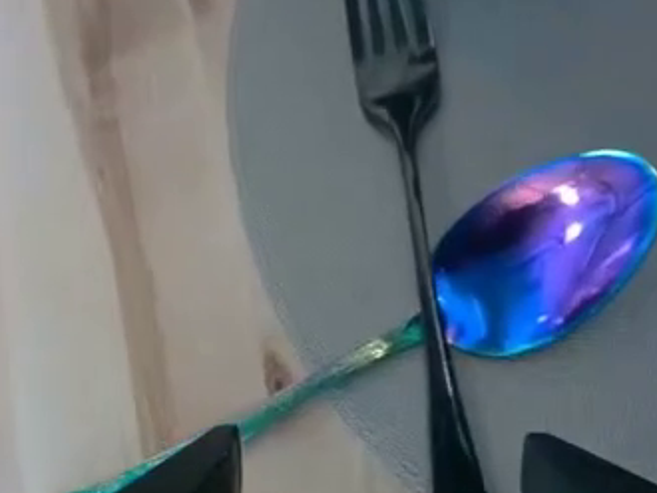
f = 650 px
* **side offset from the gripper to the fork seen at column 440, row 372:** 2 centimeters to the right
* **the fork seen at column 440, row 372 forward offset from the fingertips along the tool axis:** 7 centimeters
